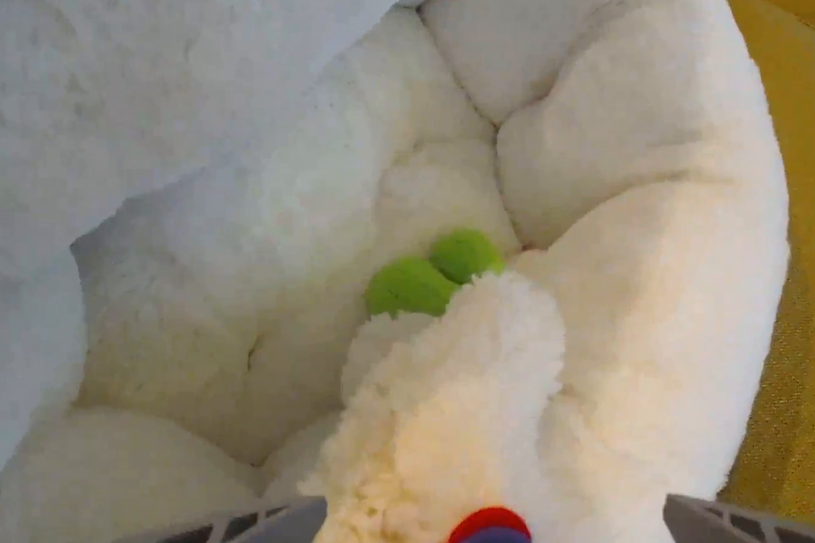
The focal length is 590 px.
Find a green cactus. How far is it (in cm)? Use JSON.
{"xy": [432, 278], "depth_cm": 28.3}
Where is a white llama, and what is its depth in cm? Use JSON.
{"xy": [456, 438], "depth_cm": 16.2}
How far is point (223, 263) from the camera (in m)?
0.282
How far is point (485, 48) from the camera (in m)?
0.360
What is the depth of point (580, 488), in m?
0.208
